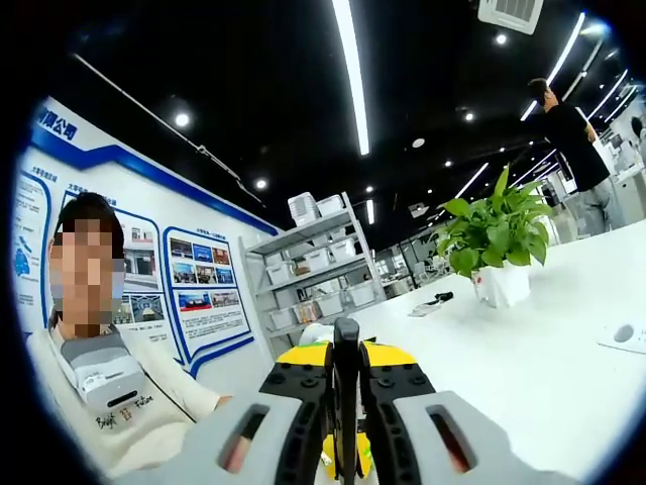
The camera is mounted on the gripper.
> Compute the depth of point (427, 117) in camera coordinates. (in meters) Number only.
2.58
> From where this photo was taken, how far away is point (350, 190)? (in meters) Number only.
4.11
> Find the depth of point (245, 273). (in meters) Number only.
2.45
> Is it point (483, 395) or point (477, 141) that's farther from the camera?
point (477, 141)
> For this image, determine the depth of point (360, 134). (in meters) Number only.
2.33
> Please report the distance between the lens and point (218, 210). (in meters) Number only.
2.26
